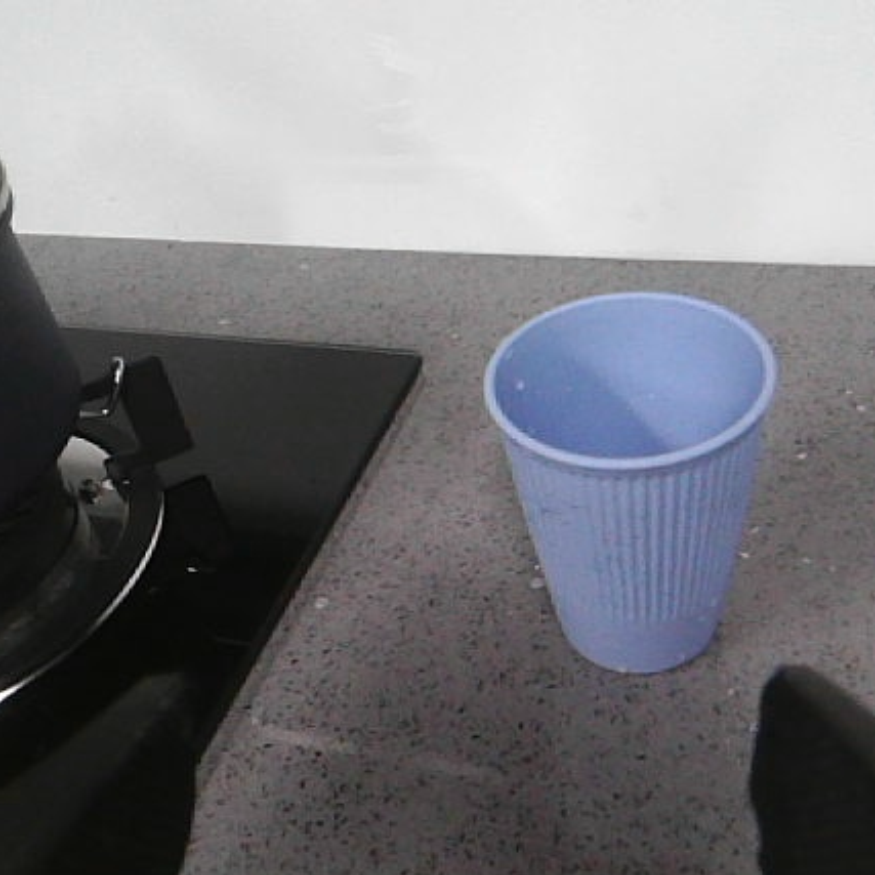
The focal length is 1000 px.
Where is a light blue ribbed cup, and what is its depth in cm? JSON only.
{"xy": [628, 400], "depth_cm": 33.3}
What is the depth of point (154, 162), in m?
0.581
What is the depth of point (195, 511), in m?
0.420
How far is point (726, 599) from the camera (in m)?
0.332
